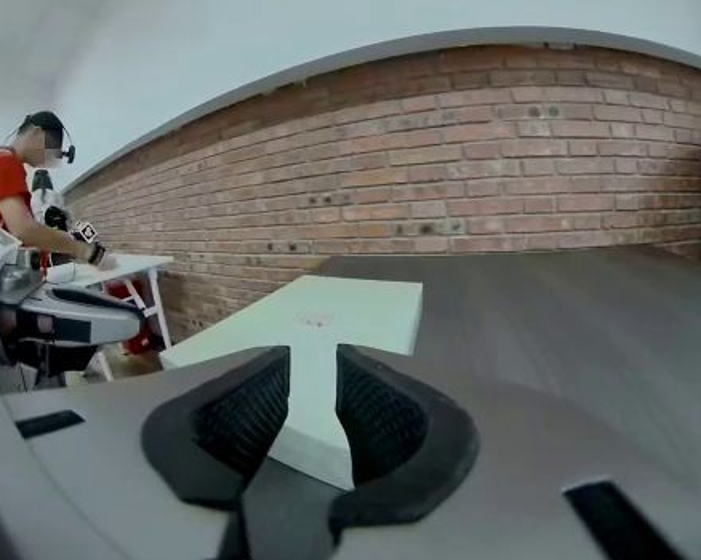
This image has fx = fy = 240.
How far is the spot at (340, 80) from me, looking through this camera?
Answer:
66.8 cm
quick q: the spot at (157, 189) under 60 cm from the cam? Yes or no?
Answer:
No
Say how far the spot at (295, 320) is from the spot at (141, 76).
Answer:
154.6 cm
